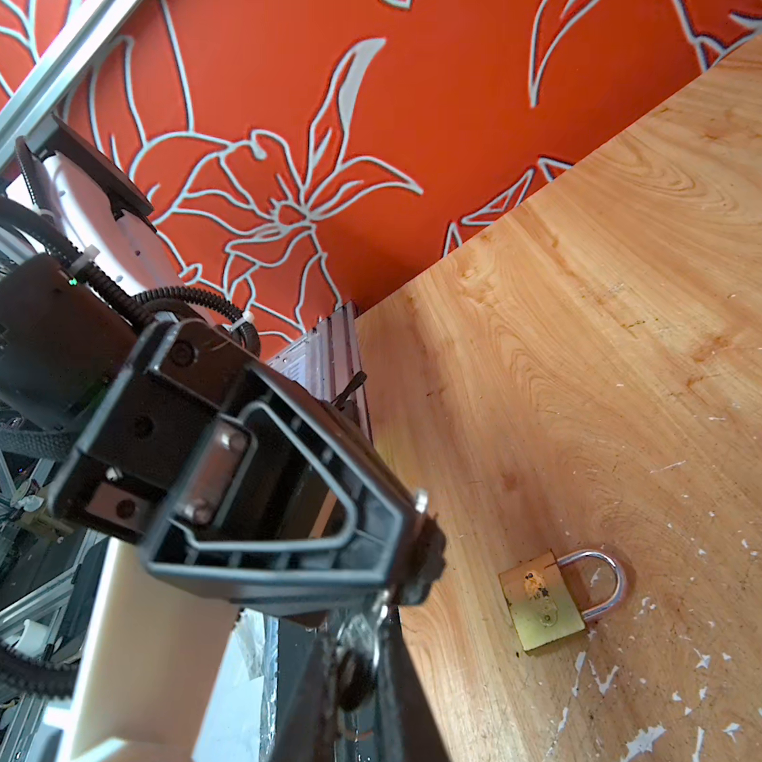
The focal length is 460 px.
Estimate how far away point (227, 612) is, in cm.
16.1
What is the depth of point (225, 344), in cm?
14.5
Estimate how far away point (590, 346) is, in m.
0.39
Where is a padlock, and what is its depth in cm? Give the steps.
Pixel: (545, 612)
Edges: (510, 612), (622, 568)
Span in the image = √((622 - 510)² + (612 - 568)²) = 120 px
True span ≈ 7.4 cm
Depth = focal length × true span / span in the image = 460 × 7.4 / 120 = 28.4 cm
